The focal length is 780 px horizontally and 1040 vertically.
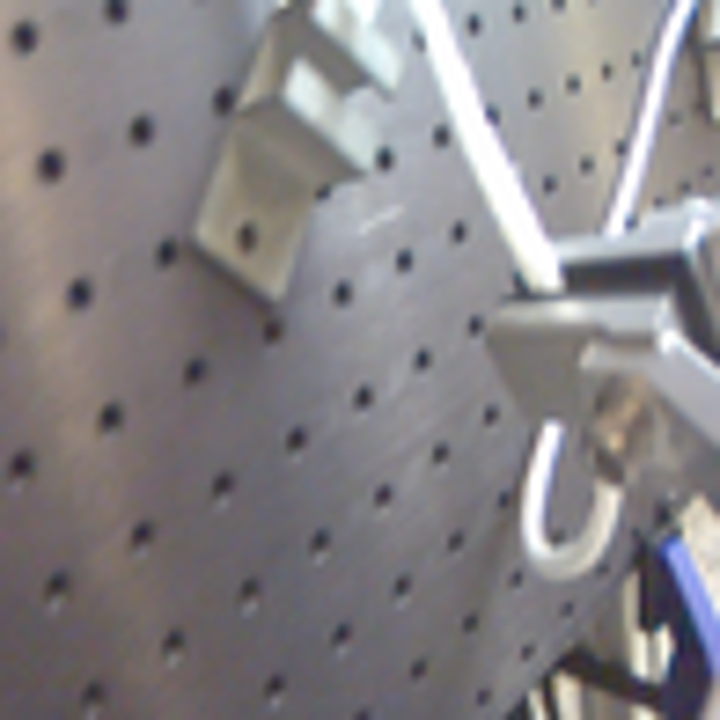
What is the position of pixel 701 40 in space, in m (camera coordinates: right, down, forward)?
(0.169, -0.118, 0.345)

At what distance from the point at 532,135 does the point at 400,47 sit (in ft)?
0.209

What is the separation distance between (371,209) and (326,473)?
0.060m

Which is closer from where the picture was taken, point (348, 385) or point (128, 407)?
point (128, 407)

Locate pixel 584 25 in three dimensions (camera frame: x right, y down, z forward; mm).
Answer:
(90, -100, 289)

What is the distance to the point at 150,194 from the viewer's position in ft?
0.619

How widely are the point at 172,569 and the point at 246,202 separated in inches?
2.96

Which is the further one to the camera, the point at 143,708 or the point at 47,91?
the point at 143,708

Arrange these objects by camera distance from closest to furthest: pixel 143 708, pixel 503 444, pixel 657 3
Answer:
pixel 143 708 → pixel 503 444 → pixel 657 3

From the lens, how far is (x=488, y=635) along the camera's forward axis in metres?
0.269

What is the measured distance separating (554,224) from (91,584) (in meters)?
0.189

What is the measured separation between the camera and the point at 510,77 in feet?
0.868

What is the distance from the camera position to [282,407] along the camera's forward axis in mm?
215

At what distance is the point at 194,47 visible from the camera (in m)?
0.194

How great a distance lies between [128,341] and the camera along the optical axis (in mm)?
187

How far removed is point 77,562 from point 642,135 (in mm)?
259

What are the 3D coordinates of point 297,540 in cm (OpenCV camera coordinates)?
(-1.8, 3.9, 21.9)

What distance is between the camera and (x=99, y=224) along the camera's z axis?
18.1 cm

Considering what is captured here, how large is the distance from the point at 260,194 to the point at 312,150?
1.8 cm

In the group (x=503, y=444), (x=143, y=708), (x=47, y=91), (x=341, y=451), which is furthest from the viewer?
(x=503, y=444)

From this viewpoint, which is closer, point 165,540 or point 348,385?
point 165,540

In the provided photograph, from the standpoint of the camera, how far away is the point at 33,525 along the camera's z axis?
0.173 meters

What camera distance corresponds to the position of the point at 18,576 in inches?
6.74
